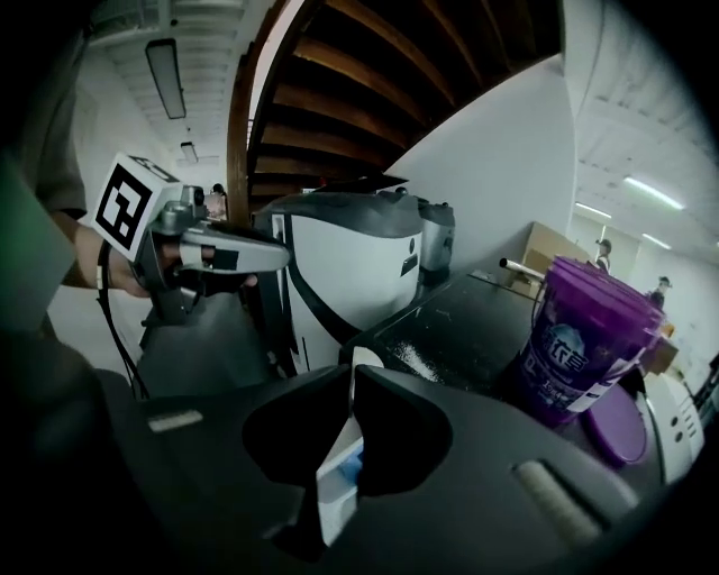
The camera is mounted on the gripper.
Would the surface at (221, 163) be more than 200cm from the camera in this shot? Reply YES or NO. YES.
Going by depth from the camera, is the surface at (263, 217) the nearer one relative to the surface at (406, 332)? Reply YES or NO. NO.
Compute the depth of the surface at (470, 357) in camera coordinates. 21cm.
